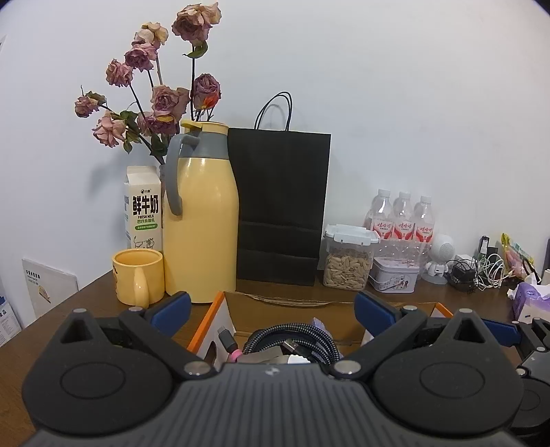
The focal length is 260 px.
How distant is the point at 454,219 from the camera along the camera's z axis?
0.614 metres

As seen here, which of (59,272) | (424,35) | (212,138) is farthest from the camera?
(59,272)

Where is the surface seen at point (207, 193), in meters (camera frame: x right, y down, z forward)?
(-0.104, -0.057, 0.393)

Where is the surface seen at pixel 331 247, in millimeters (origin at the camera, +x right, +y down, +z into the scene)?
(119, 35, 522)

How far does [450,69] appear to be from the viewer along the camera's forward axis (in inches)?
20.34

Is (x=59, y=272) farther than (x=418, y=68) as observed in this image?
Yes

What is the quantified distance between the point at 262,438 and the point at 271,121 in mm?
634

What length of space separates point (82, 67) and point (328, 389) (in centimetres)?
104.1

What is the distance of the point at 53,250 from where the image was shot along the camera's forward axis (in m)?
0.705

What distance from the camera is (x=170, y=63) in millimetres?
567

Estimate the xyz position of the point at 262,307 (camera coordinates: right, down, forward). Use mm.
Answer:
(-15, 104, 334)

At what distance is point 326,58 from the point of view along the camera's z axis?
21.59 inches

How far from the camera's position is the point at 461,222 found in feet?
2.015

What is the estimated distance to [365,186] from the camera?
0.614m

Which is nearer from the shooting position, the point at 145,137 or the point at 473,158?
the point at 145,137

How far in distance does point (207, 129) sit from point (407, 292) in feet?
1.758

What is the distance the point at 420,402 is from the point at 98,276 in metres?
0.920

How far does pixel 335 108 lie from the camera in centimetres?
57.8

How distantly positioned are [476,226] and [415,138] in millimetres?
345

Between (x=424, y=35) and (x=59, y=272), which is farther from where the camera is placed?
(x=59, y=272)

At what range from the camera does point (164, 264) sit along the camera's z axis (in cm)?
42.6

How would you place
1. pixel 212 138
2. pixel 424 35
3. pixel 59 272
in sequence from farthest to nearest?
1. pixel 59 272
2. pixel 424 35
3. pixel 212 138

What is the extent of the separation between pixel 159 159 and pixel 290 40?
453 millimetres
